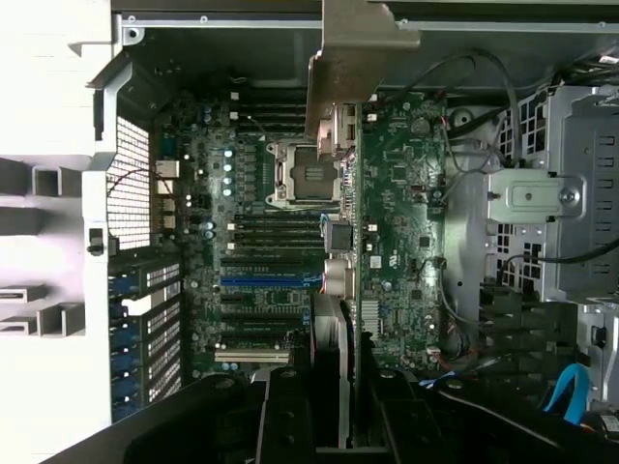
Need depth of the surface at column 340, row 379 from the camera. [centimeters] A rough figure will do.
12 cm

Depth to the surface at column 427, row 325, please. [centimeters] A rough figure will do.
42 cm

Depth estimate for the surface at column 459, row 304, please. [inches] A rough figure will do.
17 in

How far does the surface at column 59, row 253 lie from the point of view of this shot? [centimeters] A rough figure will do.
43 cm

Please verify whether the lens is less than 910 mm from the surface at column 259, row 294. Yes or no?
yes

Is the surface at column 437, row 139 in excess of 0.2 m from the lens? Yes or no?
yes

